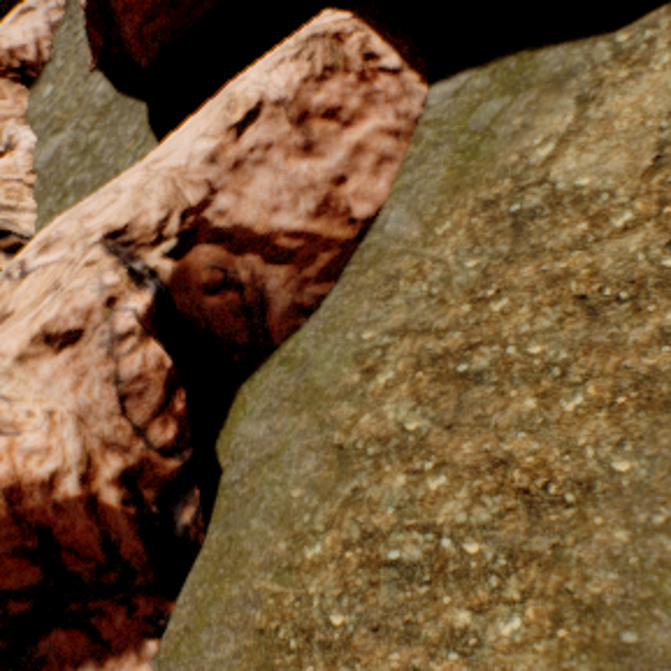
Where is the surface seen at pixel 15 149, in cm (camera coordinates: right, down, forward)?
(-1291, -744, 2826)

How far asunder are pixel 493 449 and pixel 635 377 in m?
2.07

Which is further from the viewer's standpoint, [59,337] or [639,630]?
[59,337]

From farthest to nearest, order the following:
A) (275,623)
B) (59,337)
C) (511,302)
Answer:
(59,337) > (511,302) > (275,623)

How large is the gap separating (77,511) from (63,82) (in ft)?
74.9

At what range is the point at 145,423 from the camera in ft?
42.1

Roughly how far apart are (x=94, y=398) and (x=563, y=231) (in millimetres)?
8233

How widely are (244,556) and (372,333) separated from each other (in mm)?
4304

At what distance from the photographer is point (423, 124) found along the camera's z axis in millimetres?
15116

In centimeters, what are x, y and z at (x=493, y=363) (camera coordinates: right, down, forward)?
(229, 40, 1147)

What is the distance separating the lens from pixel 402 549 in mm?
10652

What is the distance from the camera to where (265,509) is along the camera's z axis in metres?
12.2

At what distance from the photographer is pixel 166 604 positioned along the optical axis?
473 inches

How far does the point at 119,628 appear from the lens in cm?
1183

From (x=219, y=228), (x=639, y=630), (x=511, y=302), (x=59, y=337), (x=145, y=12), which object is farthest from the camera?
(x=145, y=12)

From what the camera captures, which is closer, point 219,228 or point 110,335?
point 110,335

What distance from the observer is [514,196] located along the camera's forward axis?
506 inches

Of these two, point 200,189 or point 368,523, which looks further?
point 200,189

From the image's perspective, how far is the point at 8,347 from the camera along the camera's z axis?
44.3 ft

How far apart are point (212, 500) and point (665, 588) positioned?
23.1 ft

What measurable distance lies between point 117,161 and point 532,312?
1576 centimetres

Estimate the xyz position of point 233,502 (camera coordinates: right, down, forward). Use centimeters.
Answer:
(-179, 281, 1259)

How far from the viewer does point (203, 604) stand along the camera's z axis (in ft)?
38.7
